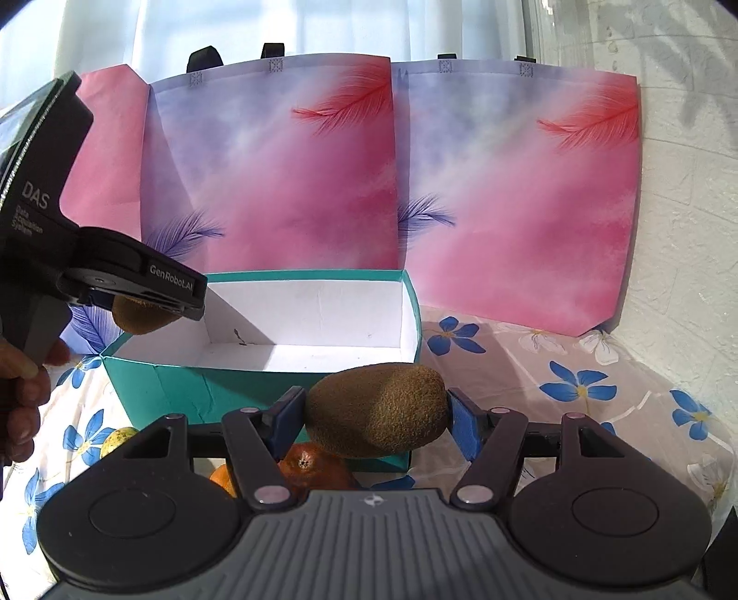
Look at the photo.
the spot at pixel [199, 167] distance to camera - 41.6 centimeters
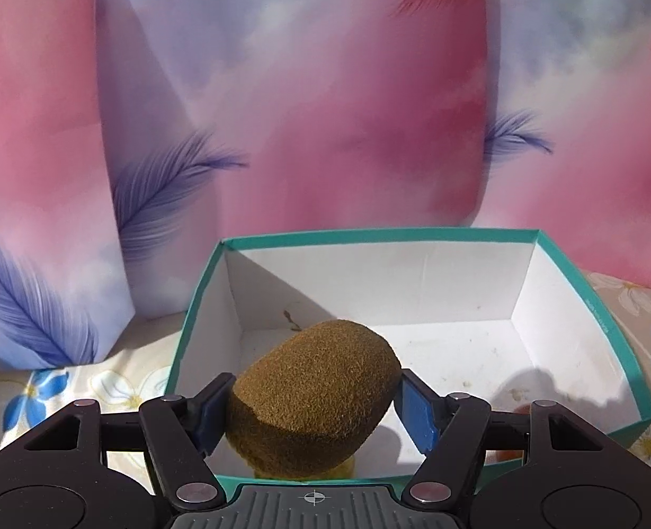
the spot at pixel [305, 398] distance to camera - 11.4 centimeters
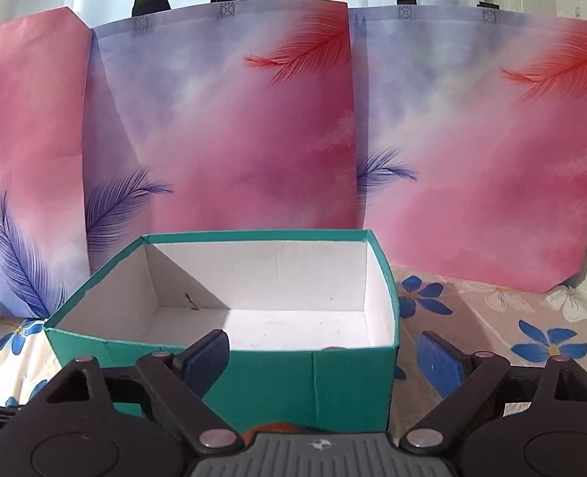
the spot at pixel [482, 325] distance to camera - 36.9 centimeters
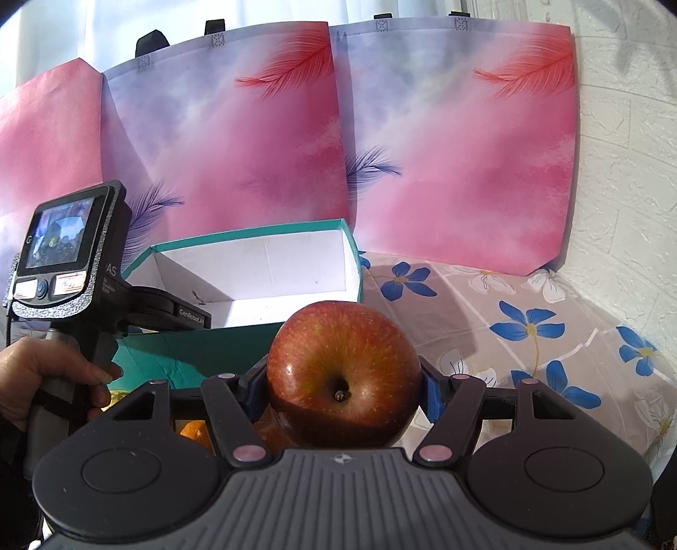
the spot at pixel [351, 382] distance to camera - 10.0 centimeters
